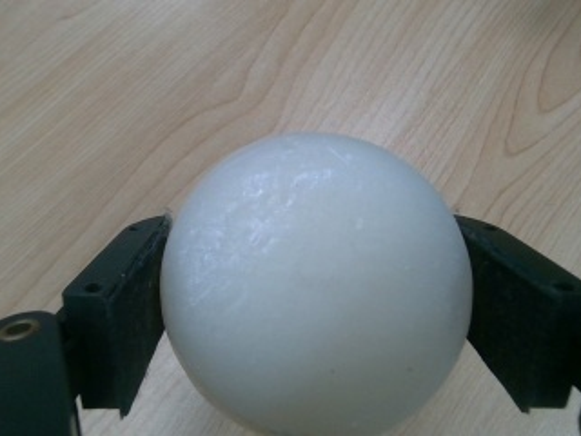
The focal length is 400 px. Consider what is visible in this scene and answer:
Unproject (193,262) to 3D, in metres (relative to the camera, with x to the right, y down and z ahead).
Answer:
(-0.019, 0.009, 0.074)

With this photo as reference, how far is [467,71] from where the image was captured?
0.633 feet

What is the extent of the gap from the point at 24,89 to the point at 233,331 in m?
0.195

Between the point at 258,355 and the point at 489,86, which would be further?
the point at 489,86

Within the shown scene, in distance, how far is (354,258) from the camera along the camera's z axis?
0.237 feet

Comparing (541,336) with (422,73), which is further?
(422,73)

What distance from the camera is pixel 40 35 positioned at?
7.99 inches

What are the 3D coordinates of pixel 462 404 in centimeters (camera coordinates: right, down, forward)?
(6.3, 6.9, 14.9)

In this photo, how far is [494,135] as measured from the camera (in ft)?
0.599

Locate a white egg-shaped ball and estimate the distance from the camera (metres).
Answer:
(316, 287), 0.071 metres

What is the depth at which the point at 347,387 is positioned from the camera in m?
0.071

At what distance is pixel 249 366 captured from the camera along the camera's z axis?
7.0 centimetres

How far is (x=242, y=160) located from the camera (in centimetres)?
8.1

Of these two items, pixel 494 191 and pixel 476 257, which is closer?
pixel 476 257

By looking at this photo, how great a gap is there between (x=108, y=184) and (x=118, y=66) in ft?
0.214

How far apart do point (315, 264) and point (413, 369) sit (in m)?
0.027

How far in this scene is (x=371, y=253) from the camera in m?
0.073

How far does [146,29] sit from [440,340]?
20.5 centimetres
